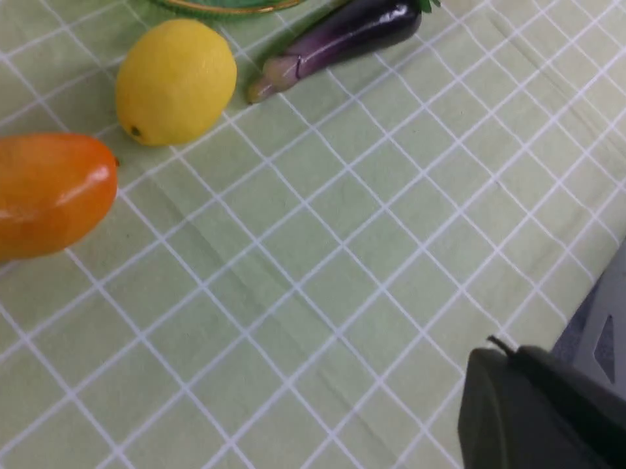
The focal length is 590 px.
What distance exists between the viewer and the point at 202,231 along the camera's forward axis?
0.385 metres

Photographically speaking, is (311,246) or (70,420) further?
(311,246)

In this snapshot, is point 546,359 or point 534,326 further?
point 534,326

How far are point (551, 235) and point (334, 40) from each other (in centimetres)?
22.3

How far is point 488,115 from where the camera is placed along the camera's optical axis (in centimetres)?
49.5

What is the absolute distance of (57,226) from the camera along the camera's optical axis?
29.7 cm

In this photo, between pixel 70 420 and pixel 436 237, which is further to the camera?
pixel 436 237

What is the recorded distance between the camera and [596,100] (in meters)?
0.531

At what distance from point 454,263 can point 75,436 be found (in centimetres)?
28.3

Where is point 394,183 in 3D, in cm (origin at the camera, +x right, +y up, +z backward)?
(6.2, 3.9, -45.6)

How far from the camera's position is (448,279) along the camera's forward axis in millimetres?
439

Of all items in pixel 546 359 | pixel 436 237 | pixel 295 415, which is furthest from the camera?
pixel 436 237

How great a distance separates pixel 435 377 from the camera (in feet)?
1.327

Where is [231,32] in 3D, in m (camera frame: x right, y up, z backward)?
(-0.059, 0.146, -0.425)

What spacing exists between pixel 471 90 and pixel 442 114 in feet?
0.125

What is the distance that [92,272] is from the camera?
348 mm

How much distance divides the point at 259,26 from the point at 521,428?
396 millimetres

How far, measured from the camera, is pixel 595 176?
1.637 feet

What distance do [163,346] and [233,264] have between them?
70mm

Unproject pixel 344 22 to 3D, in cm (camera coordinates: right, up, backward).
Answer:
(2.2, 15.2, -42.6)

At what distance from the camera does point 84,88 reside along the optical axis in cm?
39.5

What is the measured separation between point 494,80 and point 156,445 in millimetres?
391

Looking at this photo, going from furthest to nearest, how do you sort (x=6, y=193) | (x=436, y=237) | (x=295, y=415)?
(x=436, y=237) → (x=295, y=415) → (x=6, y=193)
